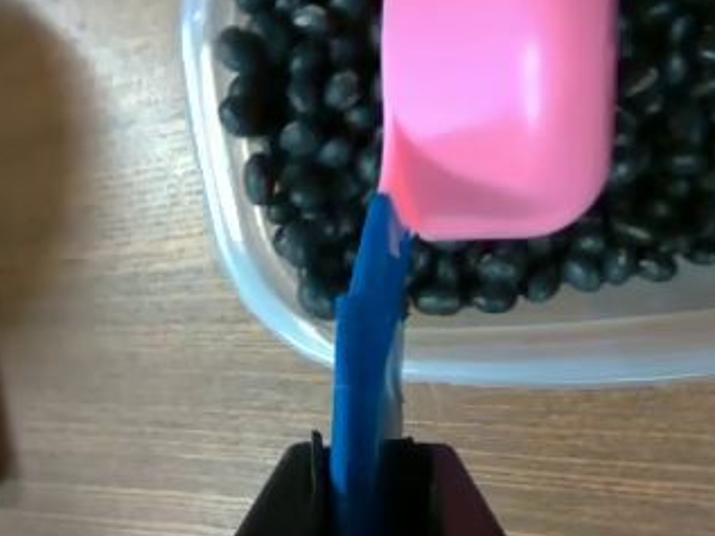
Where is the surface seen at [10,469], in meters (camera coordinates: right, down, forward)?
(-0.142, 0.082, 0.309)

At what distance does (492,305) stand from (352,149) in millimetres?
46

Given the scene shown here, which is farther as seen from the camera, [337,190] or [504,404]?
[504,404]

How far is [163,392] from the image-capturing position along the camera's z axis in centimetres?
27.3

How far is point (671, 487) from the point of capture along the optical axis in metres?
0.21

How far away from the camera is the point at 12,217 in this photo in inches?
11.19

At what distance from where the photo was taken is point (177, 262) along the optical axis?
0.26 meters

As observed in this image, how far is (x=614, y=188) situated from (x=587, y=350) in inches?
1.62

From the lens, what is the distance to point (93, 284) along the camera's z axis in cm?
27.6

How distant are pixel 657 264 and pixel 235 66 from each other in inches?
4.01

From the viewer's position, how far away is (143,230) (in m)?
0.26

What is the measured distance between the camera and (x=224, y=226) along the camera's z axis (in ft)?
0.54

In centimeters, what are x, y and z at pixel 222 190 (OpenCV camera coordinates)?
(-3.0, -1.8, 16.4)

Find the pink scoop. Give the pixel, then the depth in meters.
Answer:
[497,43], 0.122 meters

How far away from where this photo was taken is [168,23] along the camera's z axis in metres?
0.24

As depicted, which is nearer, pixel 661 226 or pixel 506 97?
pixel 506 97

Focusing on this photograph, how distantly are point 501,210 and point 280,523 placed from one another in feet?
0.25

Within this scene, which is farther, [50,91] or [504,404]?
[50,91]
